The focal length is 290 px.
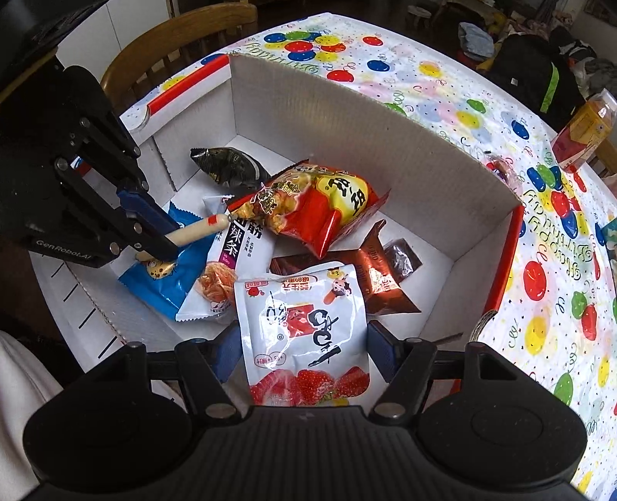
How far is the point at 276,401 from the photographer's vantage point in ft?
0.417

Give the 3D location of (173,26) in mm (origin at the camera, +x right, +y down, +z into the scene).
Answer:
(-285, -500, 423)

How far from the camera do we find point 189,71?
0.361m

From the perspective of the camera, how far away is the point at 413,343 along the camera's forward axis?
9.6 centimetres

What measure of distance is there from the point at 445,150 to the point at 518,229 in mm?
77

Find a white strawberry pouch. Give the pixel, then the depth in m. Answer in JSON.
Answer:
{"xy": [305, 332], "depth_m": 0.136}

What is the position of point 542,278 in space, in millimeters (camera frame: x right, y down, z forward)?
(283, 25, 258)

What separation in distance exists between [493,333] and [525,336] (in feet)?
0.158

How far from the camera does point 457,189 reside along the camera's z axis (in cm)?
19.6

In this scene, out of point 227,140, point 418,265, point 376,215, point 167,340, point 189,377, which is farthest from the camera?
point 227,140

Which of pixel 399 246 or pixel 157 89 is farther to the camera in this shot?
pixel 157 89

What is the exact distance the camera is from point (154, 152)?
0.210 meters

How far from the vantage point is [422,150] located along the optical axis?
193 mm

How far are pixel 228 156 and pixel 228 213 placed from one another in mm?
68

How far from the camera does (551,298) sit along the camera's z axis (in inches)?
9.75

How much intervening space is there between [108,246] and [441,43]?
3.023 metres

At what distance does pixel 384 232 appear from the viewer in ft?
0.871

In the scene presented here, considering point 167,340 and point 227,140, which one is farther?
point 227,140
